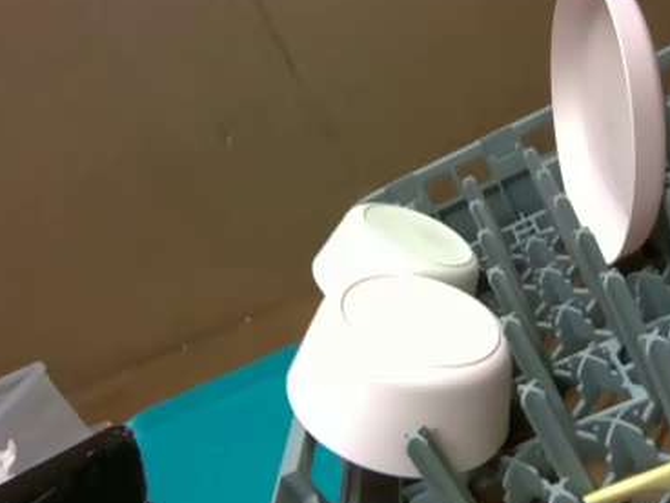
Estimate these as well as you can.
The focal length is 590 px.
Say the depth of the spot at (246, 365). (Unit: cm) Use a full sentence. The depth of the spot at (246, 365) is 63.4 cm.
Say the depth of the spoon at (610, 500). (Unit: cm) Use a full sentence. The depth of the spoon at (610, 500) is 23.3 cm.
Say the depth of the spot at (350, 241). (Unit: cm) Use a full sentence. The depth of the spot at (350, 241) is 39.1 cm.
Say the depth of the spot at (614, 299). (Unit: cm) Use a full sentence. The depth of the spot at (614, 299) is 27.0 cm.
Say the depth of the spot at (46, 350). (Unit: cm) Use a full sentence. The depth of the spot at (46, 350) is 81.8 cm.
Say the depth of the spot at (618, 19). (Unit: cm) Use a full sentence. The depth of the spot at (618, 19) is 27.2 cm.
